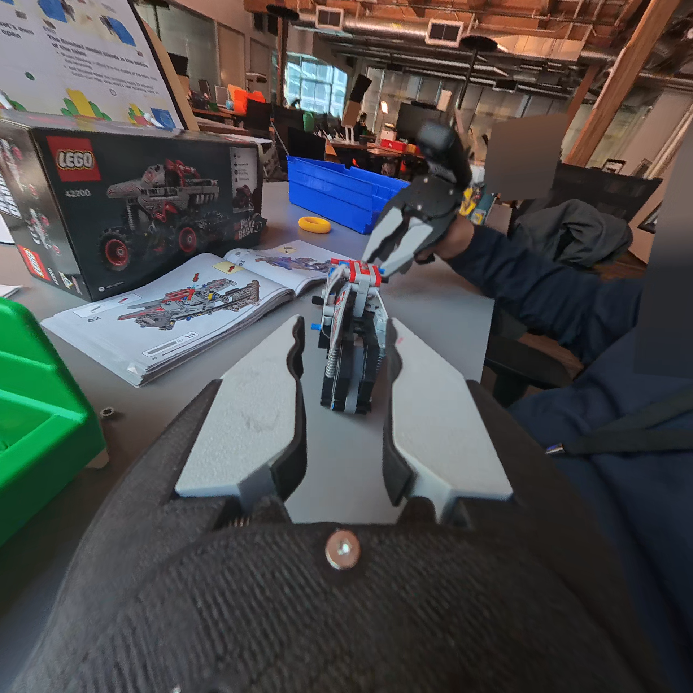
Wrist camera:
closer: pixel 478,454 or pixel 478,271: pixel 478,454
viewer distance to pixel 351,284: 22.6 centimetres
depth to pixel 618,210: 115.3 centimetres
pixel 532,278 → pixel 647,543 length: 35.8 centimetres
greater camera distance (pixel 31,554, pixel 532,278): pixel 532,278
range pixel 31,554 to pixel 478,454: 19.7 centimetres
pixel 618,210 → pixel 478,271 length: 120.0 centimetres
